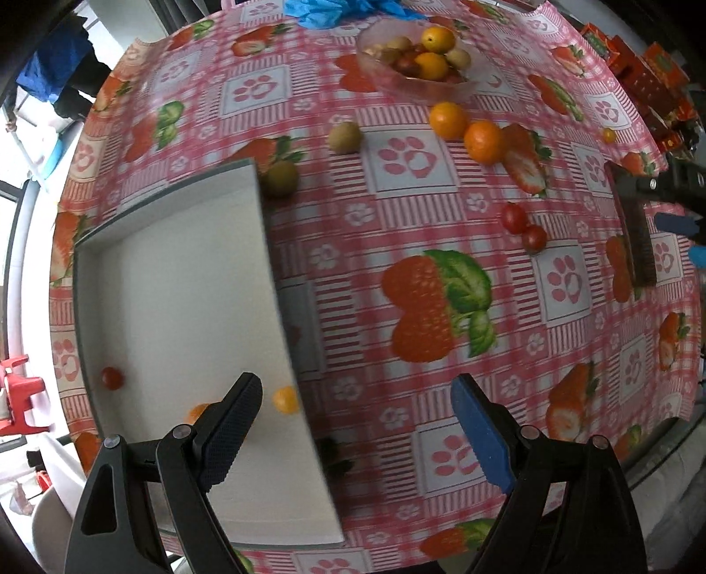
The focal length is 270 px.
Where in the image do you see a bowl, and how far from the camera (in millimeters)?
(414,84), 165 millimeters

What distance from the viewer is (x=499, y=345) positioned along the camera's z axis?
19.4 centimetres

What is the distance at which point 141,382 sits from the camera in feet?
0.596

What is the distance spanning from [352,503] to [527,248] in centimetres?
25.8

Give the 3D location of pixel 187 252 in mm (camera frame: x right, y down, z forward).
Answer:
(-139, -41, 192)

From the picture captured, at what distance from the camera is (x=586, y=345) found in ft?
0.642

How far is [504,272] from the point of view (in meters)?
0.199

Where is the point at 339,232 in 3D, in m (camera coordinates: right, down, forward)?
(-0.012, -0.052, 0.199)

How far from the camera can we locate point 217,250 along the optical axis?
0.193 meters

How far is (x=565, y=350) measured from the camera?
195mm

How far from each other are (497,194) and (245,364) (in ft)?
0.825

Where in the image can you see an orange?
(197, 413)

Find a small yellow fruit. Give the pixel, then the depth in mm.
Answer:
(284,398), 172 mm

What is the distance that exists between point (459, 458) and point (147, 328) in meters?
0.288

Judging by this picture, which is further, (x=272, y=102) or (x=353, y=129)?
(x=272, y=102)

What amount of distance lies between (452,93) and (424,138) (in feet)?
0.173

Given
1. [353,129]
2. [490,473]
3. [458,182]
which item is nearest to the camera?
[490,473]

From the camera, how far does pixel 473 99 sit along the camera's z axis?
21.2 cm

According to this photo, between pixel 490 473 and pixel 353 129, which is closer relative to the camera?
pixel 490 473

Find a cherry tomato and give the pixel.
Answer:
[111, 378]

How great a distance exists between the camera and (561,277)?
19.9 centimetres
